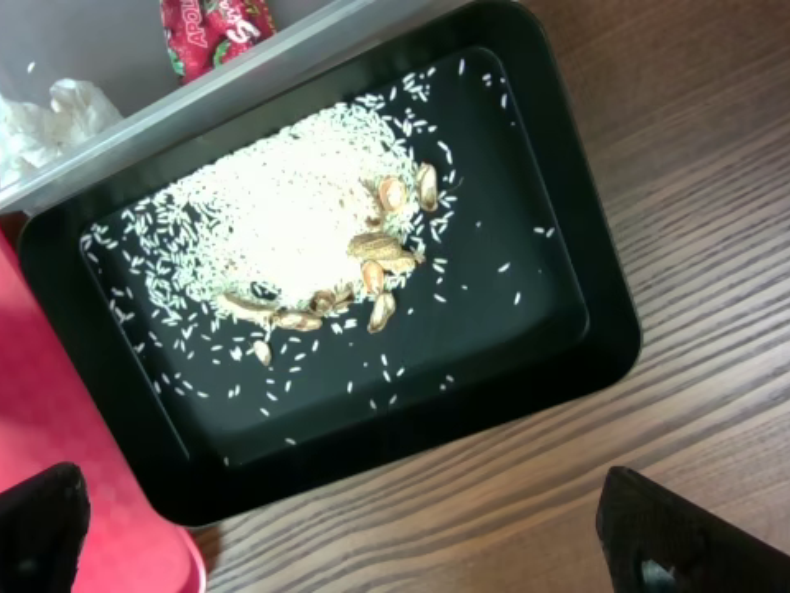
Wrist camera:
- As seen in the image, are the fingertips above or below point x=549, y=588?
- Above
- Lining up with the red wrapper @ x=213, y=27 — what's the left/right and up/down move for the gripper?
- Left 0.064 m; up 0.082 m
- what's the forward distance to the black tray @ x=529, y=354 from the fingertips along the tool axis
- 0.184 m
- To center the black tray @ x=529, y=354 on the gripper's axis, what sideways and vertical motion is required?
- Right 0.102 m; down 0.081 m
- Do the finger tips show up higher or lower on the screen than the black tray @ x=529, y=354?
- Lower
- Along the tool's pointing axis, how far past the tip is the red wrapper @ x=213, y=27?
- 0.217 m
